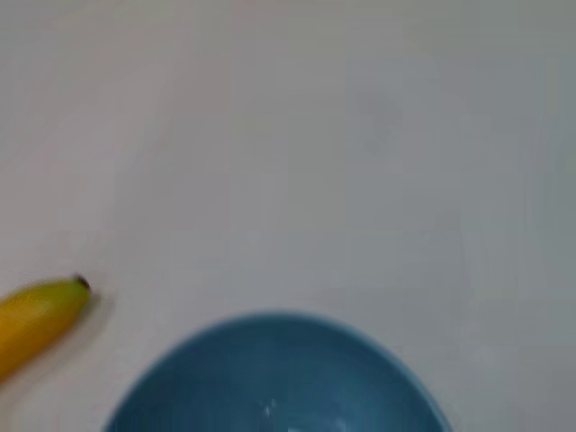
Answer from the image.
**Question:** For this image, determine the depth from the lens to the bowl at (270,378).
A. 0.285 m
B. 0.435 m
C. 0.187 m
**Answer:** A

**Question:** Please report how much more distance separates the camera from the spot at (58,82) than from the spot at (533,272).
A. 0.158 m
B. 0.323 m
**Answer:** A

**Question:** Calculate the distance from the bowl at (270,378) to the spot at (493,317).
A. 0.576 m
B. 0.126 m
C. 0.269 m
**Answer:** B

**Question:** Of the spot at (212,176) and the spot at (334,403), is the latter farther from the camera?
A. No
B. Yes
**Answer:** A

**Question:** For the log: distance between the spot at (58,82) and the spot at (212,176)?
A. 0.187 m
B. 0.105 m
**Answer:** A

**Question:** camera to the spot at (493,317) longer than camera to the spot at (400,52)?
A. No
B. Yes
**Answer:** A

